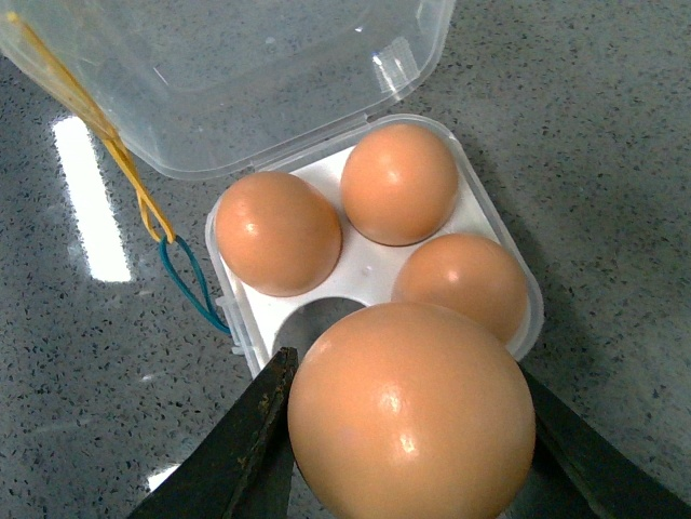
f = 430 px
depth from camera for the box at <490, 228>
Looks like 15.6 cm.
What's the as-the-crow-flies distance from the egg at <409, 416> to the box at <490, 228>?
That's roughly 10.6 cm.
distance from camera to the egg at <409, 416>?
Around 6.6 cm.
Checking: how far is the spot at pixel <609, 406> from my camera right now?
The depth is 16.3 cm.
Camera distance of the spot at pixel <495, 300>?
Its depth is about 12.4 cm.
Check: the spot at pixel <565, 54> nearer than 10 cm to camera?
no
